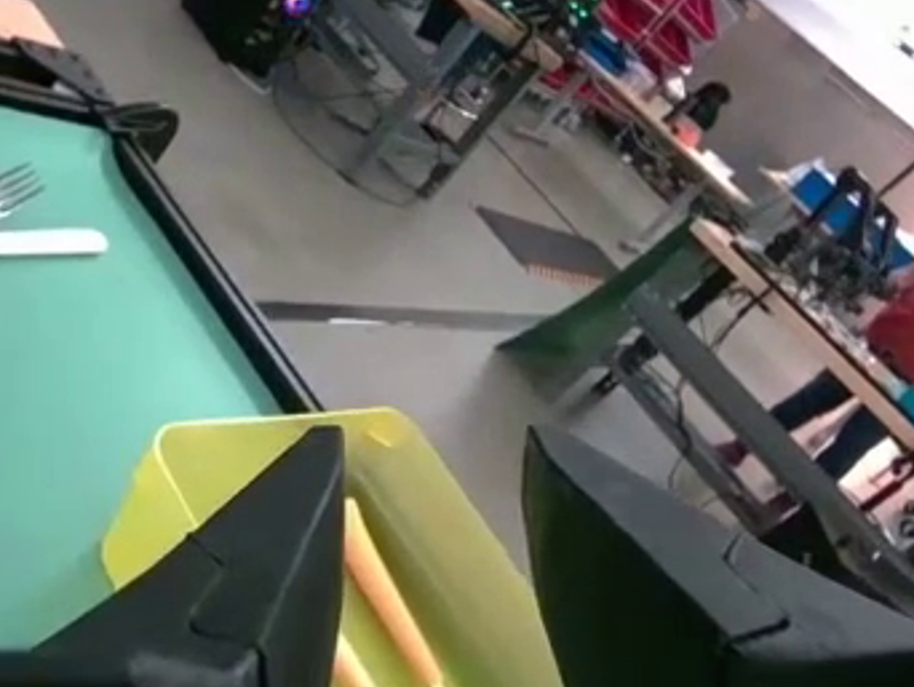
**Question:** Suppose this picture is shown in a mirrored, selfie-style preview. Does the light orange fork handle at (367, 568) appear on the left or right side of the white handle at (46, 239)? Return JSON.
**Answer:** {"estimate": "left"}

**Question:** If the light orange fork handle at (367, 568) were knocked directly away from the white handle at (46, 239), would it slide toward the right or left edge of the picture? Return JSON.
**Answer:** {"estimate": "right"}

